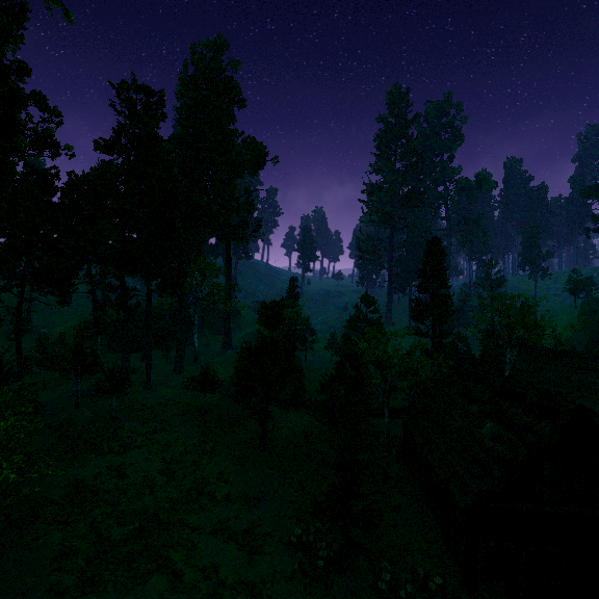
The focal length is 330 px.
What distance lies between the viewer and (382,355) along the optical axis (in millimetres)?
27913

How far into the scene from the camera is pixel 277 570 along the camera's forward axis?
15.2m

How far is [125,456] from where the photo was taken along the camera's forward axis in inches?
918

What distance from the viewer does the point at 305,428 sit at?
32.2 metres

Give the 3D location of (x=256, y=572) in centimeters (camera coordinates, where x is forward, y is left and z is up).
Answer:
(1504, 193, -1204)

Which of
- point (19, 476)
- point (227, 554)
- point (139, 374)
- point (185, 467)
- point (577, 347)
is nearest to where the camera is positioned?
point (19, 476)

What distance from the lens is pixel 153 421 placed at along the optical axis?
98.9 ft

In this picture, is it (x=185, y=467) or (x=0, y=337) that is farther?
(x=0, y=337)

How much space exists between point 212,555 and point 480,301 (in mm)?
40440

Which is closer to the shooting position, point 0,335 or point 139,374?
point 139,374

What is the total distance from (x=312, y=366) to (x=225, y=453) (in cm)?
3350

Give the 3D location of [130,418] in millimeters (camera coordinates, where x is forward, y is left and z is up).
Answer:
(30689, 15560, -10926)

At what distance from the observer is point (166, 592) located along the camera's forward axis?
1372cm

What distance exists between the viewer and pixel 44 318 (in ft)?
217

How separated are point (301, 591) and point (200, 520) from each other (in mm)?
6615

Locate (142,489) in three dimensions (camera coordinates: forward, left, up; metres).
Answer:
(19.49, 9.09, -10.98)

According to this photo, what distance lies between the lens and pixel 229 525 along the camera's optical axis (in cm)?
1781

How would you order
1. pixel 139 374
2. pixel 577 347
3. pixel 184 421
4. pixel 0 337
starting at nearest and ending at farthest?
pixel 184 421 → pixel 139 374 → pixel 0 337 → pixel 577 347

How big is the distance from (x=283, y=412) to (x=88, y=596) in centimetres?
2397

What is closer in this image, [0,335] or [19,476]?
[19,476]

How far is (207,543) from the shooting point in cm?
1649

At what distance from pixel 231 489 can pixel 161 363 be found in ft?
112

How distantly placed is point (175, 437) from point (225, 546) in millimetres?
12461
